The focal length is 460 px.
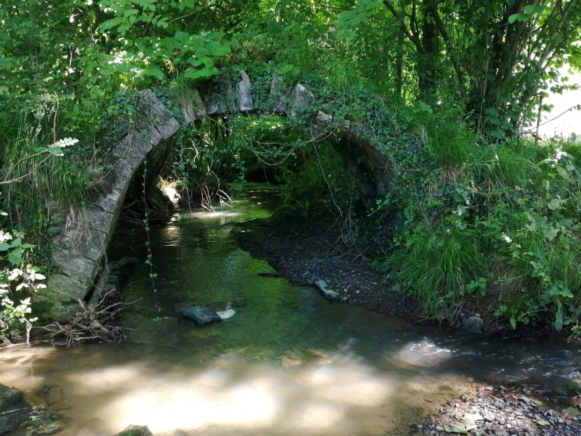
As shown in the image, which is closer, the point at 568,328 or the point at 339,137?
the point at 568,328

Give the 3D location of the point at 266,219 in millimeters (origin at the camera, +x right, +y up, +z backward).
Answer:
(-497, -40, -9868)

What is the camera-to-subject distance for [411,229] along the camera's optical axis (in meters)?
5.96

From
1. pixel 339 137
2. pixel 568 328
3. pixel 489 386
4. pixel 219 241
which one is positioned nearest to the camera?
pixel 489 386

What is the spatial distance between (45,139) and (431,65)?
205 inches

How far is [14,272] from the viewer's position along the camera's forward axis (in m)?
4.68

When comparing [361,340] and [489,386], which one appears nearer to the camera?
[489,386]

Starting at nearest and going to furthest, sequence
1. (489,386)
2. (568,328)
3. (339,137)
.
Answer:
(489,386) < (568,328) < (339,137)

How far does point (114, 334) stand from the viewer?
5.01m

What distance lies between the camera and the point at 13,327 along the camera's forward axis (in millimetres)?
4900

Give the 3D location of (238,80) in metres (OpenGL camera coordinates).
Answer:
(-0.67, 1.76, -5.99)

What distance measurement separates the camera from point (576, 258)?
16.4ft

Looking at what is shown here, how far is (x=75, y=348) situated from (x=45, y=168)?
1889 millimetres

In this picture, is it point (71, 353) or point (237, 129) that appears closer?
point (71, 353)

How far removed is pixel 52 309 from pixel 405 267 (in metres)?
4.05

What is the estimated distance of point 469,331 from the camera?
201 inches

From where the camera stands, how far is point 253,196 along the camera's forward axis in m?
13.2

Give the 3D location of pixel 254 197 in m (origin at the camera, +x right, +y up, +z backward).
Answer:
(-1.03, 0.58, -13.14)

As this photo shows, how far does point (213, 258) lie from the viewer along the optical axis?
776 centimetres

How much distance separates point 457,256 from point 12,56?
17.5 feet

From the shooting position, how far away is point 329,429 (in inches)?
141

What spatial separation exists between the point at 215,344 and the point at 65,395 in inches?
58.3

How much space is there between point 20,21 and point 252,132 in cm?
292
